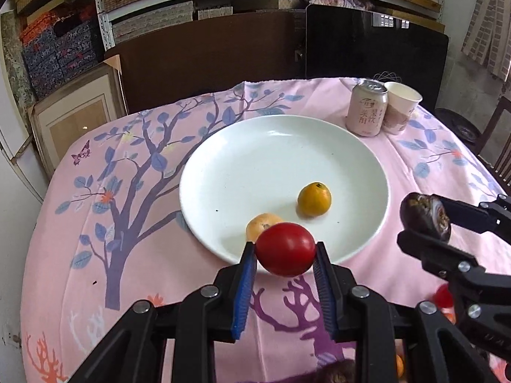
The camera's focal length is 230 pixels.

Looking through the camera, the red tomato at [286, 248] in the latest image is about 4.2 in away.
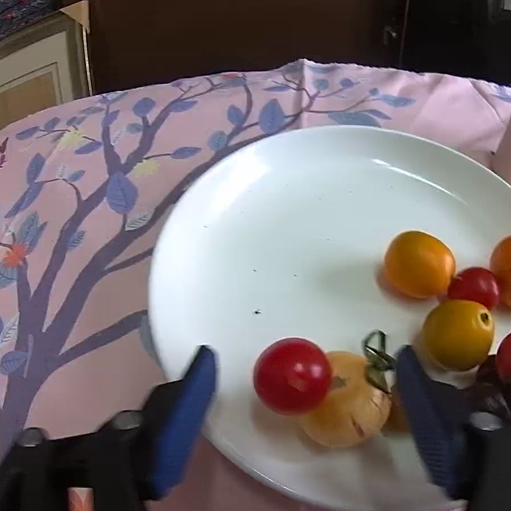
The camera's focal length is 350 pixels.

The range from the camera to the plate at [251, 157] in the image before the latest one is 12.7 in.
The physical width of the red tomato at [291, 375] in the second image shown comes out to 1.2 in.
